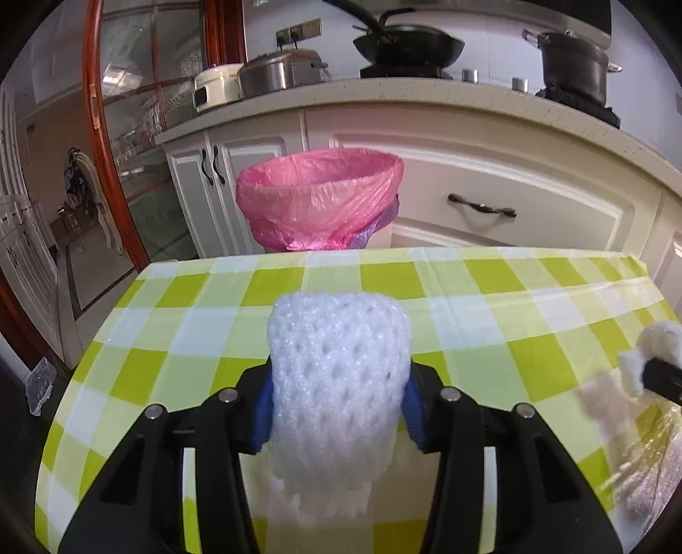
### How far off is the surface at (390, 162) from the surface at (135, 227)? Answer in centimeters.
Around 115.7 cm

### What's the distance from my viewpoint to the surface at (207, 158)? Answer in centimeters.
Around 69.9 cm

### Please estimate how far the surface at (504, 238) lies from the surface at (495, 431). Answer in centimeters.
Around 44.7 cm

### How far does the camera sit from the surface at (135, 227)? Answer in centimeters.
Around 92.1 cm

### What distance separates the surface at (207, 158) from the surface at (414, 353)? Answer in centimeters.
Around 83.3 cm

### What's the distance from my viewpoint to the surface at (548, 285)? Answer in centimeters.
Around 22.0 cm

